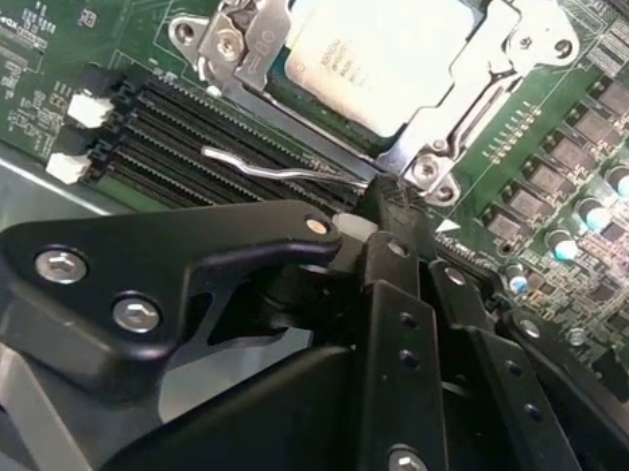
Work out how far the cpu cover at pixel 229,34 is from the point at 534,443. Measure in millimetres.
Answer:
Around 127mm.
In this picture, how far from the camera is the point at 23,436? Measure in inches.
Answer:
Around 2.8in.
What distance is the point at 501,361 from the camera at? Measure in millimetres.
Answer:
Around 91mm.
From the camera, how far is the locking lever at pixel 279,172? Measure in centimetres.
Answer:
Around 17.4cm.
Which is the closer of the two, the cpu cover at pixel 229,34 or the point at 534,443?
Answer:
The point at 534,443.
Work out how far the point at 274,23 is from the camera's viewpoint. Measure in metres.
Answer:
Around 0.147m.
